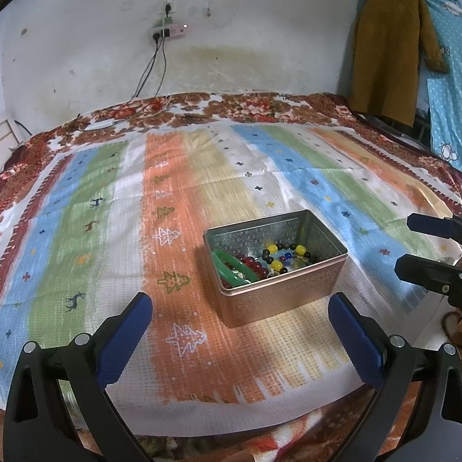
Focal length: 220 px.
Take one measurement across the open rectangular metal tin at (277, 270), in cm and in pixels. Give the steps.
Actual size ~ 11.6 cm
Endpoints: (265, 217), (286, 311)
Size in pixels = sqrt((286 - 265)**2 + (311 - 217)**2) = 96 px
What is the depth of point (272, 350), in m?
0.201
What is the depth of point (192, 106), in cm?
89.0
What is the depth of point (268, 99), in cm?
100.7
